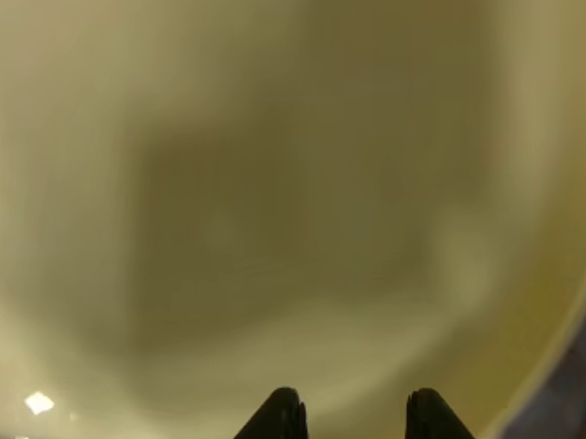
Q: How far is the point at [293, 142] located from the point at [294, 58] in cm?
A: About 2 cm.
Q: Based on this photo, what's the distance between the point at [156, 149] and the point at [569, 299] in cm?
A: Roughly 11 cm in a straight line.
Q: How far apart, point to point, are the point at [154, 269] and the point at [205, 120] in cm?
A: Around 4 cm.
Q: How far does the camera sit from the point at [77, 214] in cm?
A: About 13 cm.
